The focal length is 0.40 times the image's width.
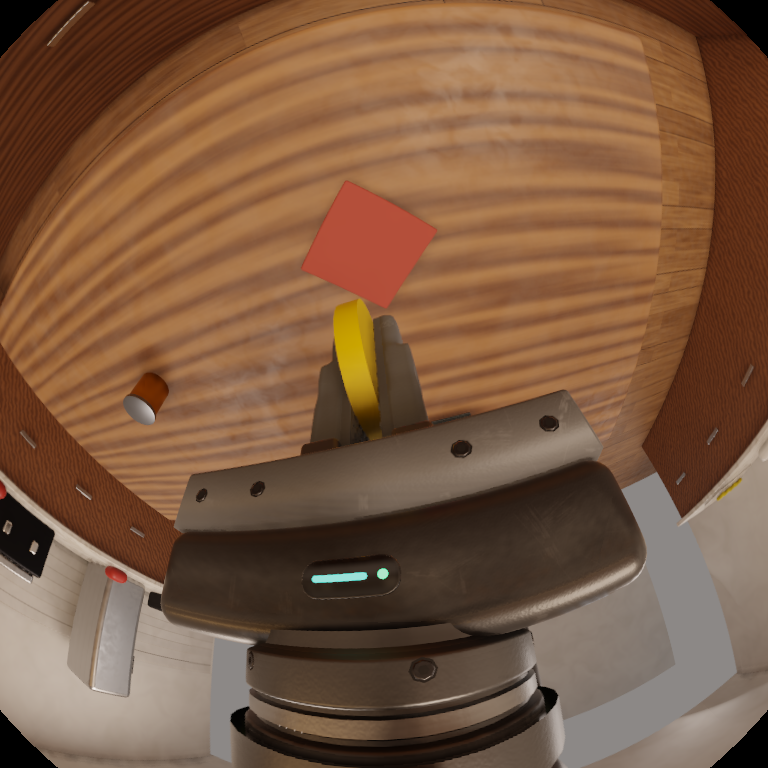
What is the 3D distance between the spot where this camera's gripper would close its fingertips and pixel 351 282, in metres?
0.194

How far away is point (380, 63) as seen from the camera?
0.564 feet

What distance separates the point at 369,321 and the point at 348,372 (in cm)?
4.3

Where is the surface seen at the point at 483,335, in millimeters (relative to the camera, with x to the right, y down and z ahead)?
(131, -64, 383)

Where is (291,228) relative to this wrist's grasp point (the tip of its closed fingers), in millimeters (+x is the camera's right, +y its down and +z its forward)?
(-90, -140, 129)

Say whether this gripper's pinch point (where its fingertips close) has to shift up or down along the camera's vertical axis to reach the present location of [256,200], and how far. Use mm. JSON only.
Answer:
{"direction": "up", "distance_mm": 167}

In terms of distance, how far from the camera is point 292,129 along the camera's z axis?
0.213 metres

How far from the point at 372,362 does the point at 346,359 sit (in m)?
0.015

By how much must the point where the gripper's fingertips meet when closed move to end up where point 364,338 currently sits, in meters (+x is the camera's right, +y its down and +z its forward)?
(0.001, 0.008, -0.045)

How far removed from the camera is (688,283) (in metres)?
1.099

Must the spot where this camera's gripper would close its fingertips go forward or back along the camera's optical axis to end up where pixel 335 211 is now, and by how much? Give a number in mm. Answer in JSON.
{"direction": "forward", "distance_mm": 118}

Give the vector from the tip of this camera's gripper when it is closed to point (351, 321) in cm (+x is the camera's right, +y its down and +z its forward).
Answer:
(-0.4, 0.2, -4.9)

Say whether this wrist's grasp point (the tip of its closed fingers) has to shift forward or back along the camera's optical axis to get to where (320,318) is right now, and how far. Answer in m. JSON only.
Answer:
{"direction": "forward", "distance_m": 0.202}

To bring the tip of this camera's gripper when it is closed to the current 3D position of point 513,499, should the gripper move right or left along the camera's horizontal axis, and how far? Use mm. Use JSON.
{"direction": "right", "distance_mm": 32}

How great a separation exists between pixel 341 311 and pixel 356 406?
0.036 meters

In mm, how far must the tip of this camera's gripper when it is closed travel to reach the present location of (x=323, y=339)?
234

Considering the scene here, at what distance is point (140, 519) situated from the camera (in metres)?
1.580

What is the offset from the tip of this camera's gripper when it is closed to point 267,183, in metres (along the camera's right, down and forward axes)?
(-0.111, -0.180, 0.094)

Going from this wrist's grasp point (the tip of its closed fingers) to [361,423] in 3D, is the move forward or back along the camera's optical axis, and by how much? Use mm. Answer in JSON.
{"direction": "back", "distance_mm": 47}

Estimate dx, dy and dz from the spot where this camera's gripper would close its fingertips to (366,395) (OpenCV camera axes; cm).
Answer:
(0.2, 2.8, -5.2)
